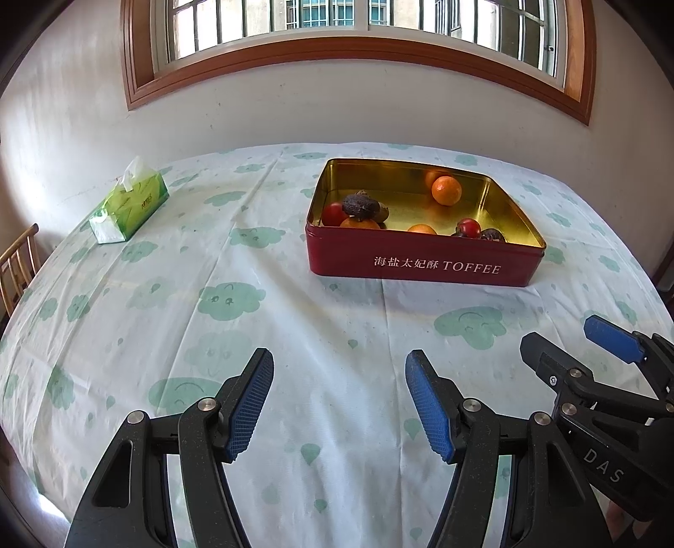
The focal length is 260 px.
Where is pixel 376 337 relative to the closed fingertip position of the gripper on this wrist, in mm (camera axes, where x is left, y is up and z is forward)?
(-28, -4, 58)

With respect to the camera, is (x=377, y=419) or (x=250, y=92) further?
(x=250, y=92)

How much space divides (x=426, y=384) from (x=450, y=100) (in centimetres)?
72.9

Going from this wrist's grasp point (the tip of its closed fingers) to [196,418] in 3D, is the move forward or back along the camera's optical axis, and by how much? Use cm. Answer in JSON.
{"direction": "back", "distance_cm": 6.7}

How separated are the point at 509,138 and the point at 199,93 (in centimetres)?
91.9

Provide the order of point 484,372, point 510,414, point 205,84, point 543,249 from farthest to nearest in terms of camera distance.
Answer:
point 205,84, point 543,249, point 484,372, point 510,414

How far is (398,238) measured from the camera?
19.9 centimetres

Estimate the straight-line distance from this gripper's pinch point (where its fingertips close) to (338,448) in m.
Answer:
0.063

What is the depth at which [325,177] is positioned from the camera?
302mm

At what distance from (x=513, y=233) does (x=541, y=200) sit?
258mm

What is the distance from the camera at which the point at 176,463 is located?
0.380ft

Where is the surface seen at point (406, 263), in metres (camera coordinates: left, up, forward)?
(-0.057, 0.019, 0.216)

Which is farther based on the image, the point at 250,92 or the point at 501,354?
the point at 250,92

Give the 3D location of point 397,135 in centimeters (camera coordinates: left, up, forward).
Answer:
(-16.0, 40.7, 60.9)

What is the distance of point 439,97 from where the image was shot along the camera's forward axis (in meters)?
0.515

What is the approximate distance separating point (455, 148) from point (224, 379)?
0.761 m

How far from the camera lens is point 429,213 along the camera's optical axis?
0.314 metres

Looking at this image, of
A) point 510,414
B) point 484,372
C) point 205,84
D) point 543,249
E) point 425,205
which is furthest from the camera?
point 205,84

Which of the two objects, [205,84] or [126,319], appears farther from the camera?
[205,84]

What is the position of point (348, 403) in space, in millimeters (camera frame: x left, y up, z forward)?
(-6, -75, 153)

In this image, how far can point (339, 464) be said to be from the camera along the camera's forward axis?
0.412ft

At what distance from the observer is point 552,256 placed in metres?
0.260

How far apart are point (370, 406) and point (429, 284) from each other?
0.125 m

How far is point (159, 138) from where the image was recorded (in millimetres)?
603

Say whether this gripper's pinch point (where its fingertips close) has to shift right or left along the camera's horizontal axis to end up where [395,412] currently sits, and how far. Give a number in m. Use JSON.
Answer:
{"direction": "right", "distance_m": 0.036}

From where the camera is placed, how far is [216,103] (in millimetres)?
547

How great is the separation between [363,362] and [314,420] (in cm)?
5.3
